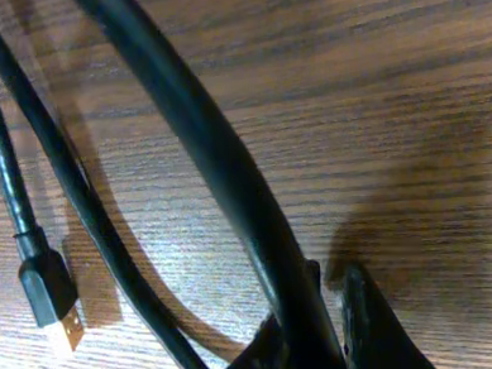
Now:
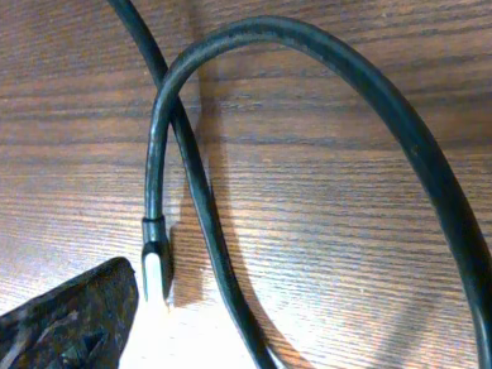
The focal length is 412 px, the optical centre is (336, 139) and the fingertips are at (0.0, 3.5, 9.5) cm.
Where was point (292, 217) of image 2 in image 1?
[169, 194]
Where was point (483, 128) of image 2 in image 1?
[345, 68]
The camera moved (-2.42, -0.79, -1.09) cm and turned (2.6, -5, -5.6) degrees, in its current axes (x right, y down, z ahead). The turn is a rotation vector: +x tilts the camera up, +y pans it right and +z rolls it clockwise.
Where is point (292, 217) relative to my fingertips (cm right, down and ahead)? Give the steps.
Same point in image 1: (169, 194)
Lens distortion: small
Corrected for the turn = (169, 194) rotated by (-2.6, 5, 5.6) degrees = (203, 197)
Disparity in x = 203 − 292 = -89 px
Pixels from centre = 203 − 336 = -133 px
Depth = (focal length × move right − pixels from centre × move ahead) ÷ disparity = (412 × (-2.42) − (-133) × (-1.09)) ÷ (-89) = (-997.04 − 144.97) ÷ (-89) = -1142.01 ÷ (-89) = 12.8 cm
Right of the camera = (x − centre x) × depth ÷ focal length = (292 − 336) × 12.8 ÷ 412 = -1.4 cm
Down from the camera = (y − centre y) × depth ÷ focal length = (217 − 139) × 12.8 ÷ 412 = 2.4 cm
Offset = (right, down, depth) − fingertips = (-1.4, 2.4, 12.8) − (0.0, 3.5, 9.5) = (-1.4, -1.1, 3.3) cm
Between the fingers? no
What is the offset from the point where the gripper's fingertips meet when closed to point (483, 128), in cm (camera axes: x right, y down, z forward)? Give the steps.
Same point in image 1: (345, 68)
Lens distortion: small
Corrected for the turn = (345, 68) rotated by (-2.6, 5, 5.6) degrees = (387, 90)
Disparity in x = 387 − 483 = -96 px
Pixels from centre = 387 − 336 = 51 px
Depth = (focal length × move right − pixels from centre × move ahead) ÷ disparity = (412 × (-2.42) − 51 × (-1.09)) ÷ (-96) = (-997.04 − (-55.59)) ÷ (-96) = -941.45 ÷ (-96) = 9.8 cm
Right of the camera = (x − centre x) × depth ÷ focal length = (483 − 336) × 9.8 ÷ 412 = 3.5 cm
Down from the camera = (y − centre y) × depth ÷ focal length = (128 − 139) × 9.8 ÷ 412 = -0.3 cm
Offset = (right, down, depth) − fingertips = (3.5, -0.3, 9.8) − (0.0, 3.5, 9.5) = (3.5, -3.8, 0.3) cm
Between the fingers? no
